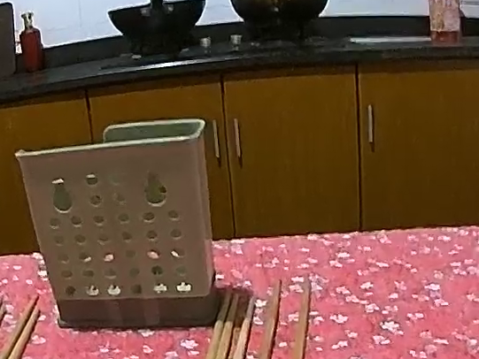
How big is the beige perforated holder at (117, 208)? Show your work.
Real span ~ 15.6 cm
Edges: (109, 127), (124, 327)
Apparent span = sqrt((124 - 109)**2 + (327 - 127)**2) = 201 px
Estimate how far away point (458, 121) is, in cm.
152.7
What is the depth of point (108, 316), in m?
0.405
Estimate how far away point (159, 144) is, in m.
0.346
